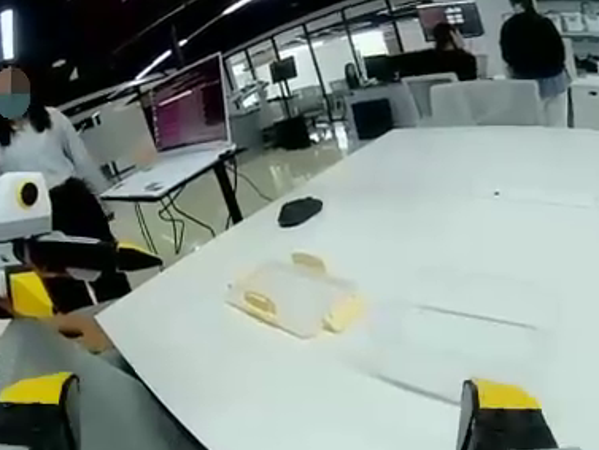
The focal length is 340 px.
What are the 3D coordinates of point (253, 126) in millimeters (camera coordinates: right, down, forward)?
(-722, -1583, 5168)

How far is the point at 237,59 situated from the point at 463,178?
212.80 inches

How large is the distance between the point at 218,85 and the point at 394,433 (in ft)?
2.607

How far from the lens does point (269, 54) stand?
16.473 feet

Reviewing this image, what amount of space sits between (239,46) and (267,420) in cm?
581.5

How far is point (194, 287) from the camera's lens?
0.531 metres

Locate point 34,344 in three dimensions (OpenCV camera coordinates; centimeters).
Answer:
(-25.2, 11.9, 23.2)

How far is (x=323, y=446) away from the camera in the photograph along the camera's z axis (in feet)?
0.765

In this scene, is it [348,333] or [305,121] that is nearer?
[348,333]

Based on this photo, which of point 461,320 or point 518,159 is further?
point 518,159

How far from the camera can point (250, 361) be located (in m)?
0.347

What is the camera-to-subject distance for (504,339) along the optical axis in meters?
0.274

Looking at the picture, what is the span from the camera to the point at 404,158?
0.874m

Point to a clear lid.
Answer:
(466, 345)

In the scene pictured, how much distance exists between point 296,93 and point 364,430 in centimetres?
539.3

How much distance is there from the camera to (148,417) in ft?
0.952

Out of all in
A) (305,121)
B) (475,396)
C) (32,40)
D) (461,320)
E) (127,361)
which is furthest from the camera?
(305,121)

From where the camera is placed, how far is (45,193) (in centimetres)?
25.6
